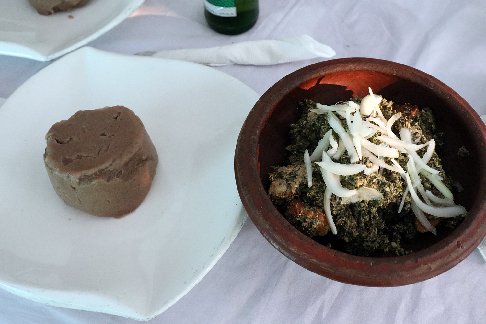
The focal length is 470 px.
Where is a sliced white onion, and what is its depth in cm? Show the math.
Pixel: (433, 209)
Endpoints: (407, 183), (462, 214)
Span in pixels = √((462 - 407)² + (214 - 183)²) = 63 px
Real span ≈ 4.6 cm
Distance from the camera = focal length · real span / span in pixels = 470 · 4.6 / 63 = 34.3 cm
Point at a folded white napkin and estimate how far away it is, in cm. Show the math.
Pixel: (252, 52)
Endpoints: (137, 54), (332, 49)
Span in pixels = √((332 - 137)² + (54 - 49)²) = 195 px
Real span ≈ 21.3 cm
Distance from the camera = focal length · real span / span in pixels = 470 · 21.3 / 195 = 51.3 cm
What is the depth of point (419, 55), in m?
0.53
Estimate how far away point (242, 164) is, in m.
0.34
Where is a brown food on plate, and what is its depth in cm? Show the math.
Pixel: (101, 161)
Endpoints: (52, 126), (146, 193)
Span in pixels = √((146 - 52)² + (193 - 126)²) = 115 px
Real span ≈ 9.6 cm
Distance from the camera = focal length · real span / span in pixels = 470 · 9.6 / 115 = 39.2 cm
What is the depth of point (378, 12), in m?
0.56
